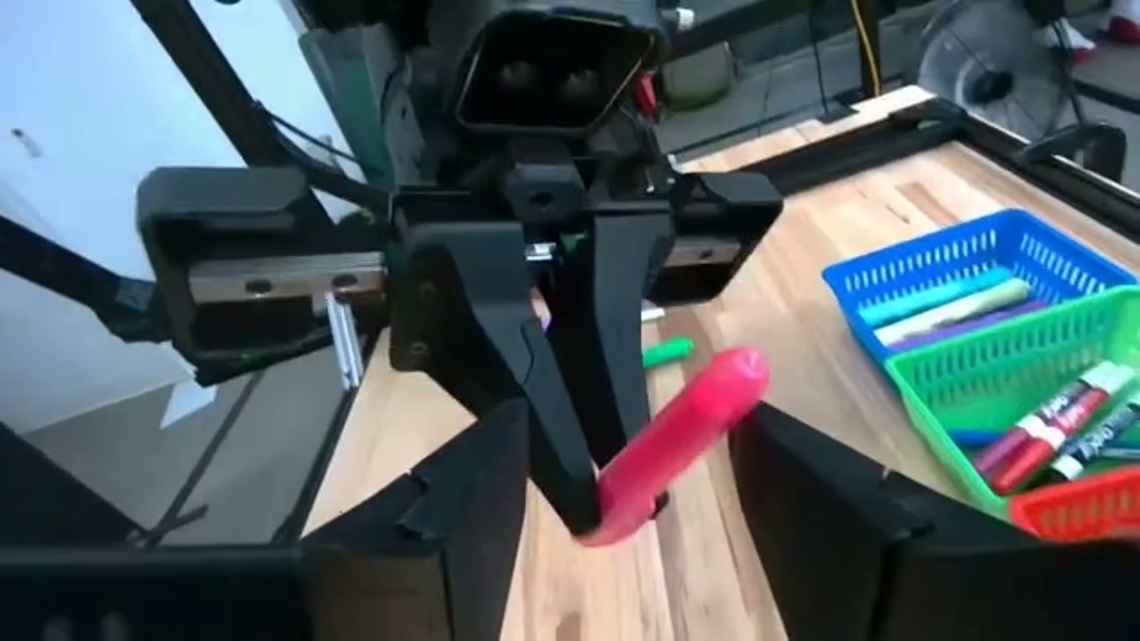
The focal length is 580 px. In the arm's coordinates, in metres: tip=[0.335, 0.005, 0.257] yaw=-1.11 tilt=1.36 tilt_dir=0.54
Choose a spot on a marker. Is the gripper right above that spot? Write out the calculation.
Marker: at (686, 442)
Where the gripper would land: (646, 441)
Error right in the image ≈ 0.009 m
Error up in the image ≈ -0.010 m
Image right, in the arm's axes = (cos(yaw), sin(yaw)) = (cos(-1.11), sin(-1.11)) = (0.445, -0.896)
Image up, in the arm's axes = (-sin(yaw), cos(yaw)) = (0.896, 0.445)
Move = error right × image right + error up × image up = 0.009 × (0.445, -0.896) + (-0.010) × (0.896, 0.445) = (-0.005, -0.013) m
New position = tip + move = (0.335, 0.005) + (-0.005, -0.013) = (0.330, -0.008) m
Distance to move = √((-0.005)² + (-0.013)²) = 0.014 m
Lined up (within 0.02 m)? 0.014 < 0.02, so yes
